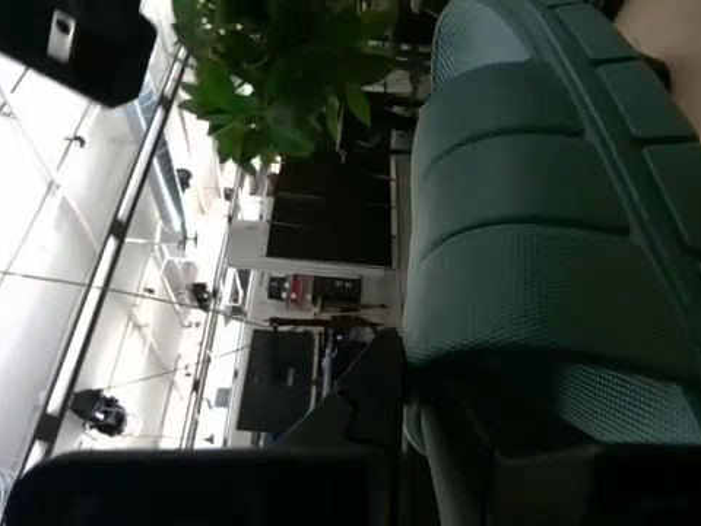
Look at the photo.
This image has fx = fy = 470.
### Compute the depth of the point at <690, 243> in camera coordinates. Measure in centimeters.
~9.2 cm

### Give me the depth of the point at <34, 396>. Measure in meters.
~3.310 m

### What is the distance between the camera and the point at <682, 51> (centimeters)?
~38.3 cm

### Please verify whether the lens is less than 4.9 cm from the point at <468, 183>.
no

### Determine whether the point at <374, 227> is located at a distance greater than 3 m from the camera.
yes

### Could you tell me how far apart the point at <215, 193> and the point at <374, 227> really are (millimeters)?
~1767 mm

